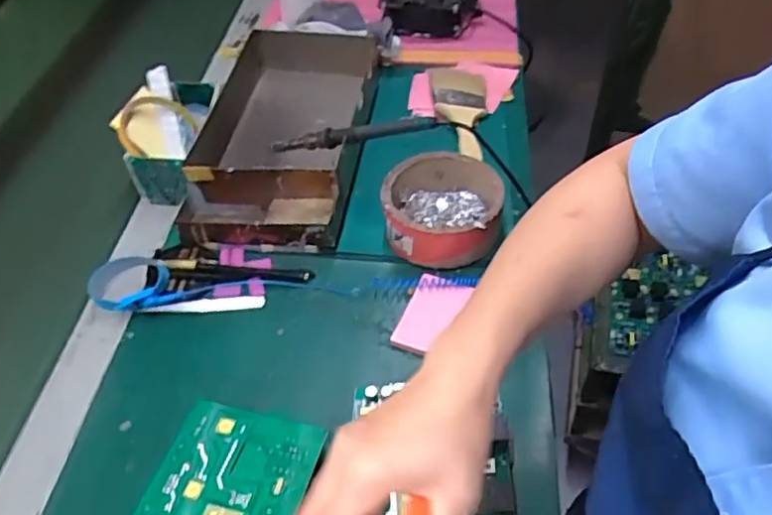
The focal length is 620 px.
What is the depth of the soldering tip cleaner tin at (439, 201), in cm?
64.8
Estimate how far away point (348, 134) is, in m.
0.658
